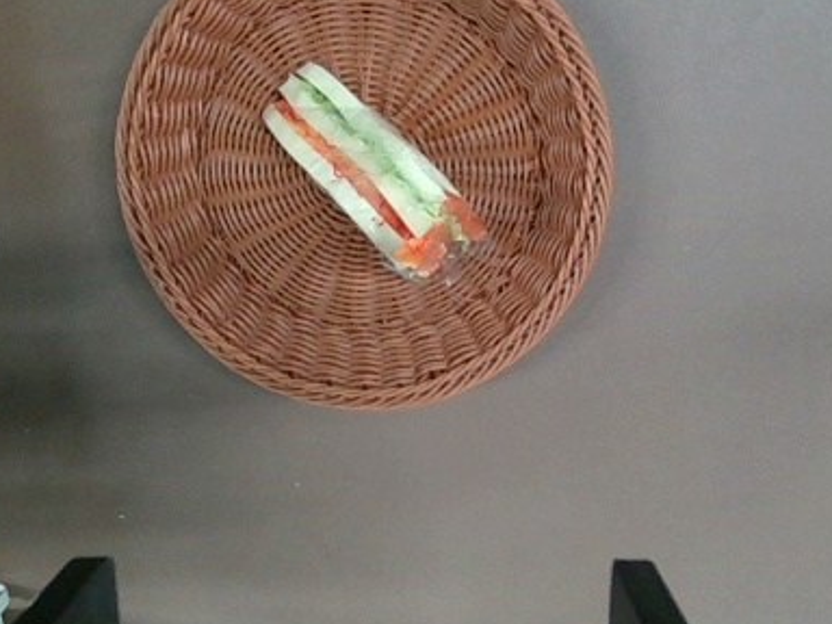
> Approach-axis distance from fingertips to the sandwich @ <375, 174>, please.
29.9 cm
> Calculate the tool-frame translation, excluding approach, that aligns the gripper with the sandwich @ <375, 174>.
1.6 cm to the left and 7.3 cm up
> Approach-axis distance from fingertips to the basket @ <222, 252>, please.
39.6 cm
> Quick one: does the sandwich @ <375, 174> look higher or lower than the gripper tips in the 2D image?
higher
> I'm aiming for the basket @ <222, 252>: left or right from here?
left
